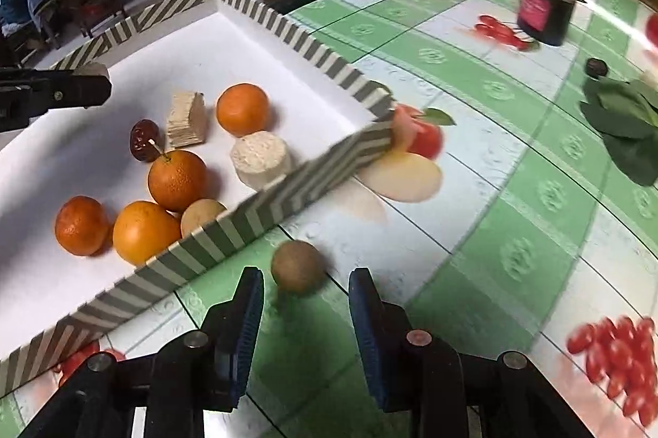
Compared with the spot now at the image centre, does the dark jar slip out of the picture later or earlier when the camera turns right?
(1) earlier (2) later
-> (2)
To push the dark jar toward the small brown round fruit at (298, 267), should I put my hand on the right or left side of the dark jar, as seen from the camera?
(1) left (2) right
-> (2)
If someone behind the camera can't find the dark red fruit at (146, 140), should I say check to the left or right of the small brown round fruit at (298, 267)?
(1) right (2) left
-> (2)
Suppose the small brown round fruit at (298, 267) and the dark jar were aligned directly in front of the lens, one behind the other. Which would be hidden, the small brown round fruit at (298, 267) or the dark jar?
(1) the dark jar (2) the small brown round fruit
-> (1)
